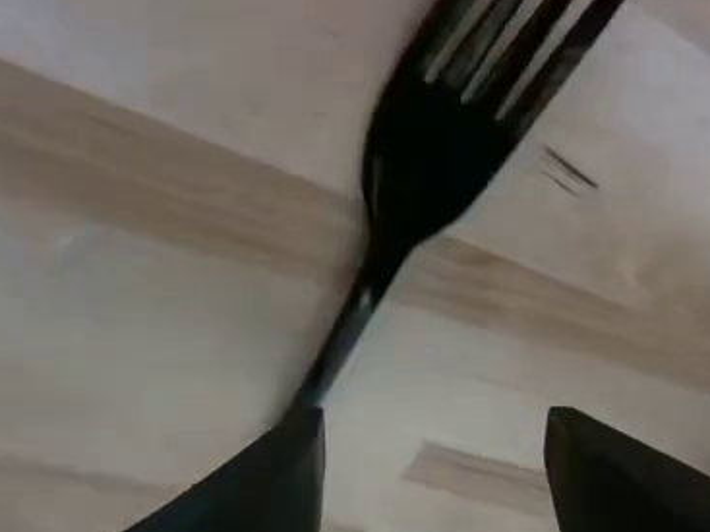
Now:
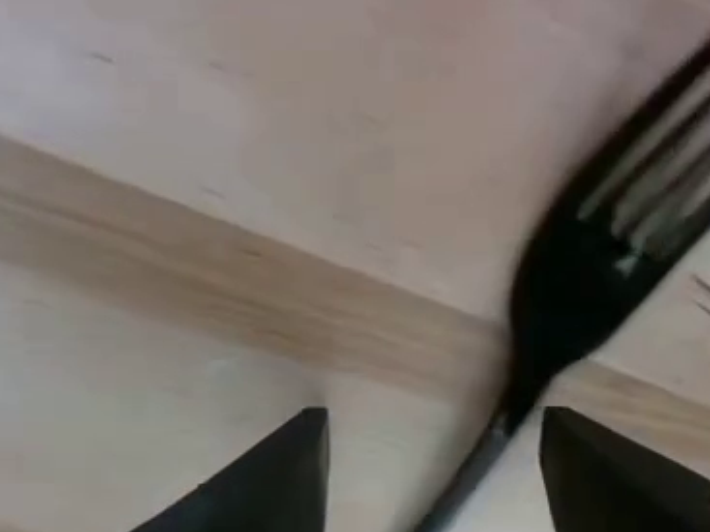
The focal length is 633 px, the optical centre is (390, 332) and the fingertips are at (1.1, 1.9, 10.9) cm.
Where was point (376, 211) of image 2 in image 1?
[221, 75]
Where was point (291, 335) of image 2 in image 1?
[143, 210]
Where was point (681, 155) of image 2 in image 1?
[521, 8]
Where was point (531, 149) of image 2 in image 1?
[375, 4]
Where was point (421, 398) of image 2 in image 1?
[280, 274]
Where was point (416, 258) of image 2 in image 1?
[269, 127]
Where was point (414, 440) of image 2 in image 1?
[275, 316]
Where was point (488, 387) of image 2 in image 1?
[346, 261]
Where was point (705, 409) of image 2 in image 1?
[564, 287]
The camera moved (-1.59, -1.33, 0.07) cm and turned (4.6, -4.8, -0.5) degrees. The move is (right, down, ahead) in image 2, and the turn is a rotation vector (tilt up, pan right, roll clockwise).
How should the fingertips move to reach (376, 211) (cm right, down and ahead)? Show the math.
Match in image 1: (221, 75)
Lens distortion: small
Corrected for the turn = (221, 75) rotated by (-4.6, 4.8, 0.5) degrees = (283, 135)
Shift in x = 283 - 376 = -93 px
Pixels from centre = 283 - 390 = -107 px
Depth = (focal length · move right - pixels from centre · move ahead) / shift = (633 · (-1.59) - (-107) · 0.07) / (-93) = (-1006.47 - (-7.49)) / (-93) = -998.98 / (-93) = 10.7 cm
Right of the camera = (x - centre x) · depth / focal length = (376 - 390) · 10.7 / 633 = -0.2 cm
Down from the camera = (y - centre y) · depth / focal length = (211 - 332) · 10.7 / 633 = -2.0 cm
From the fingertips = (right, down, depth) - fingertips = (-0.2, -2.0, 10.7) - (1.1, 1.9, 10.9) = (-1.3, -3.9, -0.2) cm
Between the fingers? no
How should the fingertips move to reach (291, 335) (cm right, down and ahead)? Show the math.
Match in image 1: (143, 210)
Lens distortion: small
Corrected for the turn = (143, 210) rotated by (-4.6, 4.8, 0.5) degrees = (206, 263)
Shift in x = 206 - 291 = -85 px
Pixels from centre = 206 - 390 = -184 px
Depth = (focal length · move right - pixels from centre · move ahead) / shift = (633 · (-1.59) - (-184) · 0.07) / (-85) = (-1006.47 - (-12.88)) / (-85) = -993.59 / (-85) = 11.7 cm
Right of the camera = (x - centre x) · depth / focal length = (291 - 390) · 11.7 / 633 = -1.8 cm
Down from the camera = (y - centre y) · depth / focal length = (335 - 332) · 11.7 / 633 = 0.1 cm
From the fingertips = (right, down, depth) - fingertips = (-1.8, 0.1, 11.7) - (1.1, 1.9, 10.9) = (-2.9, -1.8, 0.8) cm
Between the fingers? maybe
